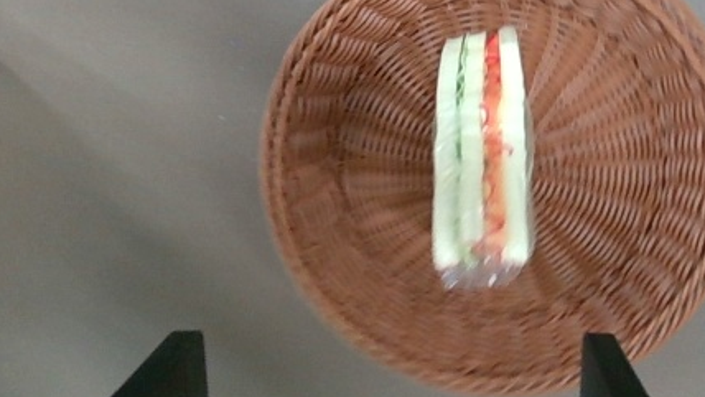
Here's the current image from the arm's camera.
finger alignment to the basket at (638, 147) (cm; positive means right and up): +14, +0
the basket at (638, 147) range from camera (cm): 41
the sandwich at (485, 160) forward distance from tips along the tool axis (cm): 18
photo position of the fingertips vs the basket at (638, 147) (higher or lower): lower
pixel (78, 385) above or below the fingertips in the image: below
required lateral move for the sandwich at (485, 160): right
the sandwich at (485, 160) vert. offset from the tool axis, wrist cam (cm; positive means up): +1
